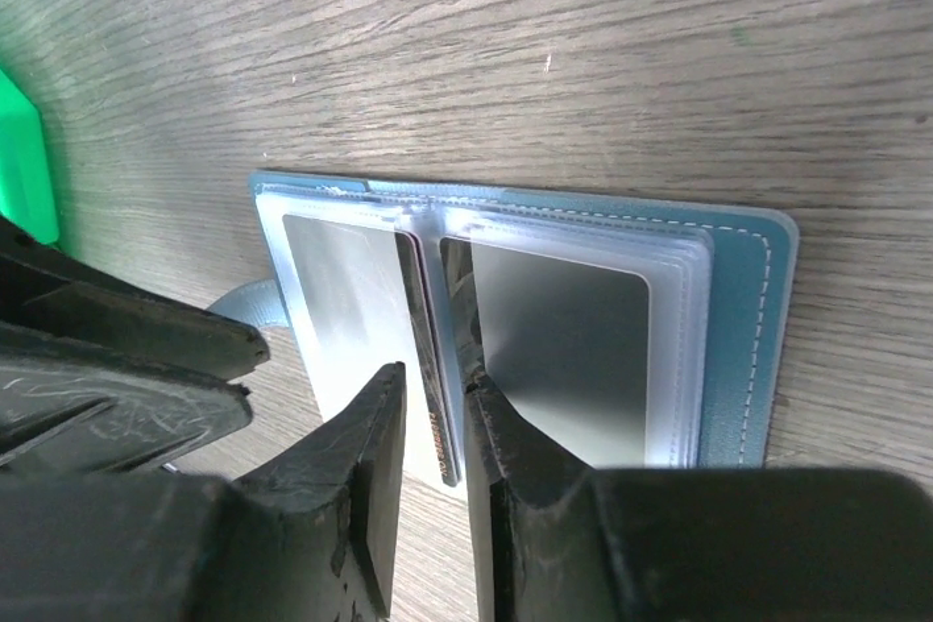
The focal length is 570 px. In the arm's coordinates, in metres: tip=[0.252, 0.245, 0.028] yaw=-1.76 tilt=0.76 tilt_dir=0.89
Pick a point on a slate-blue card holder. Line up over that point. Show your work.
Slate-blue card holder: pixel (749, 320)
Going straight down, the gripper lands at: (453, 366)
Offset right in the picture ≈ 0.065 m
Offset up in the picture ≈ 0.039 m
Picture right, in the arm's axes = (cos(yaw), sin(yaw)) = (cos(-1.76), sin(-1.76)) = (-0.188, -0.982)
Picture up, in the arm's axes = (-sin(yaw), cos(yaw)) = (0.982, -0.188)
Move = offset right × picture right + offset up × picture up = 0.065 × (-0.188, -0.982) + 0.039 × (0.982, -0.188) = (0.026, -0.071) m
Goal = tip + move = (0.252, 0.245) + (0.026, -0.071) = (0.278, 0.174) m
Length of the move = √(0.026² + (-0.071)²) = 0.076 m
Already lined up (within 0.02 m)? 0.076 ≥ 0.02, so no
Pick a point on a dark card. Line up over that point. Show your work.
Dark card: pixel (422, 307)
Going straight down, the gripper lands at: (453, 366)
Offset right in the picture ≈ -0.010 m
Offset up in the picture ≈ 0.015 m
Picture right, in the arm's axes = (cos(yaw), sin(yaw)) = (cos(-1.76), sin(-1.76)) = (-0.188, -0.982)
Picture up, in the arm's axes = (-sin(yaw), cos(yaw)) = (0.982, -0.188)
Move = offset right × picture right + offset up × picture up = -0.010 × (-0.188, -0.982) + 0.015 × (0.982, -0.188) = (0.017, 0.007) m
Goal = tip + move = (0.252, 0.245) + (0.017, 0.007) = (0.269, 0.252) m
Length of the move = √(0.017² + 0.007²) = 0.018 m
Already lined up (within 0.02 m)? 0.018 < 0.02, so yes
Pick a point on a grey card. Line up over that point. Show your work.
Grey card: pixel (564, 345)
Going straight down, the gripper lands at: (453, 366)
Offset right in the picture ≈ 0.031 m
Offset up in the picture ≈ 0.020 m
Picture right, in the arm's axes = (cos(yaw), sin(yaw)) = (cos(-1.76), sin(-1.76)) = (-0.188, -0.982)
Picture up, in the arm's axes = (-sin(yaw), cos(yaw)) = (0.982, -0.188)
Move = offset right × picture right + offset up × picture up = 0.031 × (-0.188, -0.982) + 0.020 × (0.982, -0.188) = (0.014, -0.034) m
Goal = tip + move = (0.252, 0.245) + (0.014, -0.034) = (0.266, 0.211) m
Length of the move = √(0.014² + (-0.034)²) = 0.037 m
Already lined up (within 0.02 m)? 0.037 ≥ 0.02, so no
